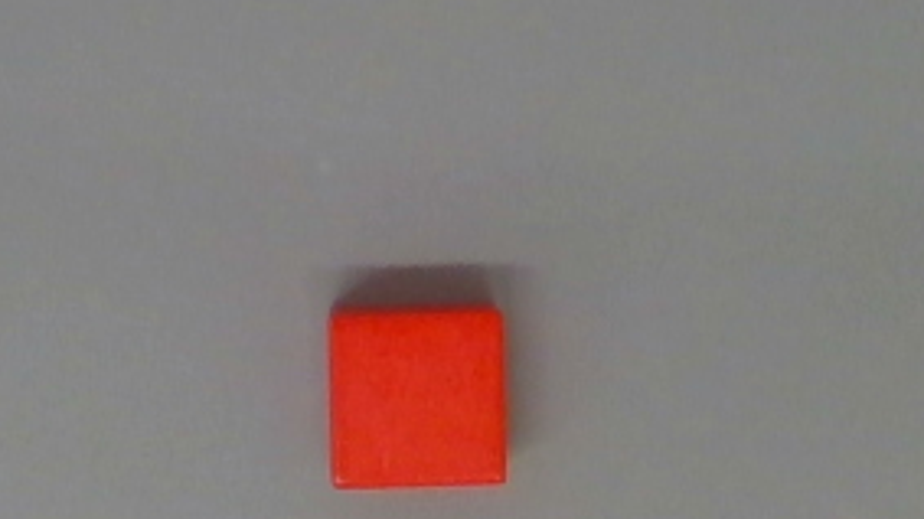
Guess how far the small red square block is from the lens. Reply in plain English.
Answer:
Seen from the camera, the small red square block lies at a depth of 0.504 meters.
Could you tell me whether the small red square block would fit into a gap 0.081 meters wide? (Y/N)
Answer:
Y.
